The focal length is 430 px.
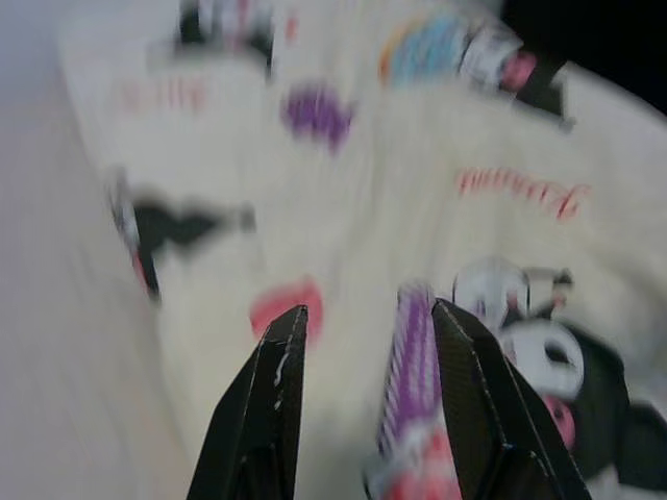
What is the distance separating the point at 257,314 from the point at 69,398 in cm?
20.7

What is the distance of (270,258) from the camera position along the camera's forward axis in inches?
16.51

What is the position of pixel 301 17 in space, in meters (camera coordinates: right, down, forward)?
(-0.058, -0.369, 0.674)

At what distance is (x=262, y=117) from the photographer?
0.557m

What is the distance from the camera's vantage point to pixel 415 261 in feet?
1.318

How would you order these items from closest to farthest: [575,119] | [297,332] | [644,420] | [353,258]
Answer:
[297,332]
[644,420]
[353,258]
[575,119]

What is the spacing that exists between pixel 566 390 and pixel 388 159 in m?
0.303

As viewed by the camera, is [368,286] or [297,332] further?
[368,286]

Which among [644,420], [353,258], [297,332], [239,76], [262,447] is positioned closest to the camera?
[262,447]

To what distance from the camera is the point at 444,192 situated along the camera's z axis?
0.464m

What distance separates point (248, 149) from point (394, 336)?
0.999ft

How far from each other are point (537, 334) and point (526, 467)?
0.307 metres

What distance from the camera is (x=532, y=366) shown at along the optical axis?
12.80 inches

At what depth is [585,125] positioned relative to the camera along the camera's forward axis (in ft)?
1.622

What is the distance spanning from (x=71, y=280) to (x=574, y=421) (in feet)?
1.688

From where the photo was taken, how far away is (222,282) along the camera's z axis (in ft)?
1.320

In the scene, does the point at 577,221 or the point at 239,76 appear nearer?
the point at 577,221

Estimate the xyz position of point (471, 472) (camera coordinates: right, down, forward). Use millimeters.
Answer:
(25, 42, 81)

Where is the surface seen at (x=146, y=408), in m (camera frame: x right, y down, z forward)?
(-0.178, 0.148, 0.394)

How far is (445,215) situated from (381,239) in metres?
0.072

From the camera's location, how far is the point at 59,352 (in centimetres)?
43.4

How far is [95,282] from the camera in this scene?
48.0cm

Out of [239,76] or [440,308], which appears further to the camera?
[239,76]
